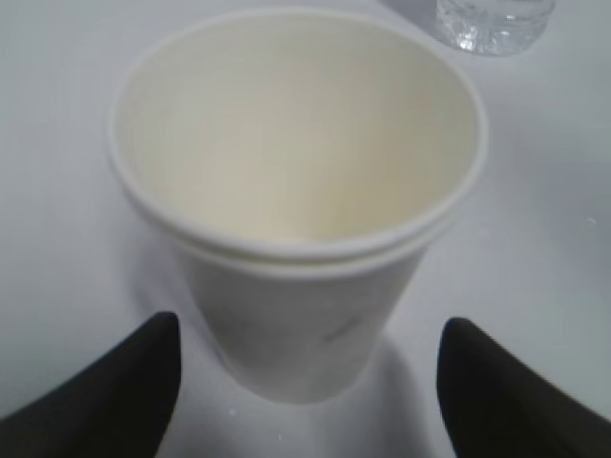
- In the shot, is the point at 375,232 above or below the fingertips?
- In the shot, the point at 375,232 is above the fingertips.
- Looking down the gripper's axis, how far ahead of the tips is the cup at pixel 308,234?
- Around 4.8cm to go.
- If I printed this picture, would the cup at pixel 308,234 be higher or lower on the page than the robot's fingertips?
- The cup at pixel 308,234 is higher in the picture.
